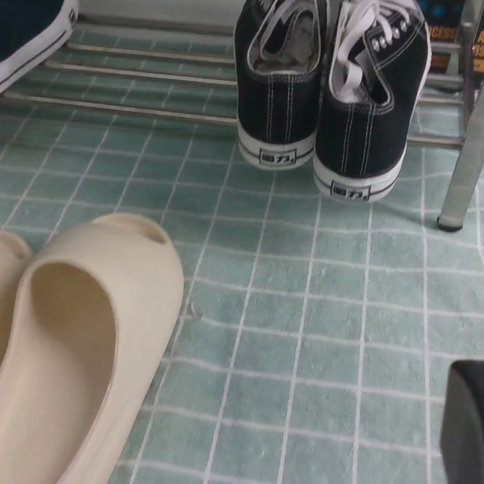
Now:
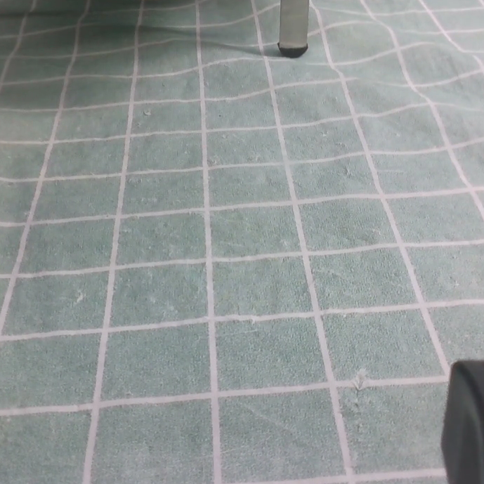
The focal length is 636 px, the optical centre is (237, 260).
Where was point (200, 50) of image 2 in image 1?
[372, 212]
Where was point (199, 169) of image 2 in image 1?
[357, 344]
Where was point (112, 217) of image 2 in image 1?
[289, 379]
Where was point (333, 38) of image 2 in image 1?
out of view
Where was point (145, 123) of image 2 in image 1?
[320, 283]
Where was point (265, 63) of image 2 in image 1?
[424, 240]
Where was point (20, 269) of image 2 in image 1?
[223, 414]
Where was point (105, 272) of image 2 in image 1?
[281, 432]
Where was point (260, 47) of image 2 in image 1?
[422, 214]
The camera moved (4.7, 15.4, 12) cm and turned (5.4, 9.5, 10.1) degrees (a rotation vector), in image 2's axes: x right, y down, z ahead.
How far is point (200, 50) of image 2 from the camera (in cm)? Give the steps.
Same point in image 1: (372, 212)
Lens distortion: small
Without the rotation = (372, 212) rotated by (-5.4, -9.5, -10.1) degrees = (260, 259)
Disparity in y = 259 − 50 = 209 px
Pixels from centre = 259 − 260 = -1 px
Depth = (focal length × move down − pixels from centre × move ahead) / disparity = (636 × 15.4 − (-1) × 12) / 209 = (9794.4 − (-12)) / 209 = 9806.4 / 209 = 46.9 cm
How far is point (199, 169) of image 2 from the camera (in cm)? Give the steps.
Same point in image 1: (357, 344)
Lens distortion: small
Without the rotation = (357, 344) rotated by (-5.4, -9.5, -10.1) degrees = (270, 390)
Disparity in y = 390 − 169 = 221 px
Pixels from centre = 390 − 260 = 130 px
Depth = (focal length × move down − pixels from centre × move ahead) / disparity = (636 × 15.4 − 130 × 12) / 221 = (9794.4 − 1560) / 221 = 8234.4 / 221 = 37.3 cm
